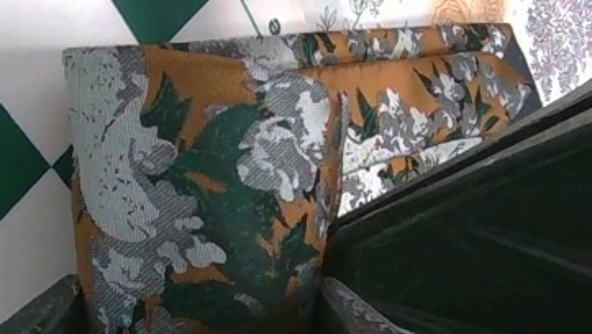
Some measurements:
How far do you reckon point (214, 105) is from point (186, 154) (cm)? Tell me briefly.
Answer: The segment joining point (214, 105) and point (186, 154) has a length of 0.9 centimeters.
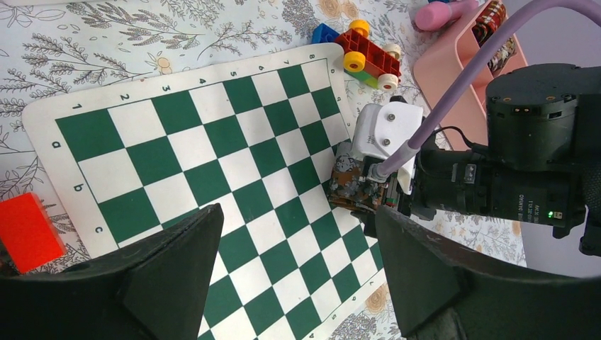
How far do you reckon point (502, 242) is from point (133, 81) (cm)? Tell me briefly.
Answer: The segment joining point (502, 242) and point (133, 81) has a length of 71.9 centimeters.
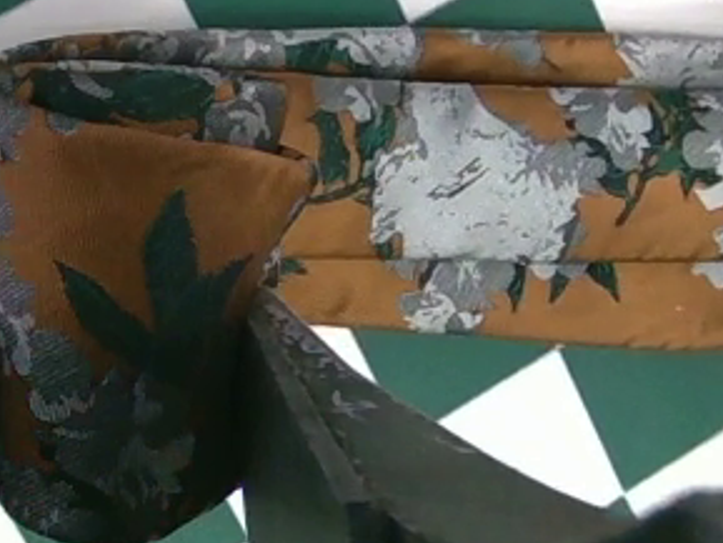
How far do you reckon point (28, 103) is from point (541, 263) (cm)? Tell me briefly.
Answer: The segment joining point (28, 103) and point (541, 263) has a length of 11.9 centimeters.
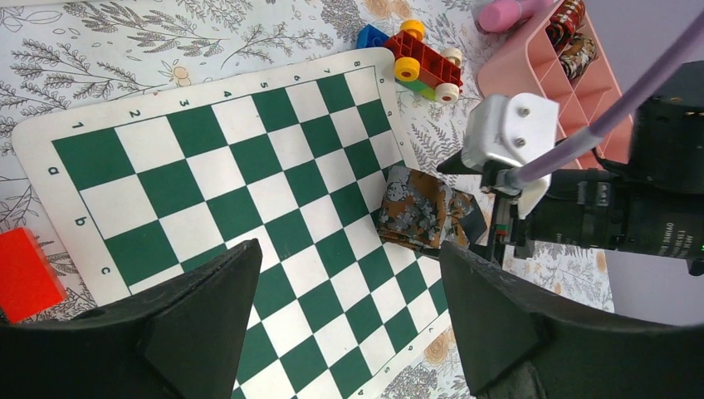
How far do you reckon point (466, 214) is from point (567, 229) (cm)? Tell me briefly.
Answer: The segment joining point (466, 214) and point (567, 229) has a length of 19.4 centimeters.
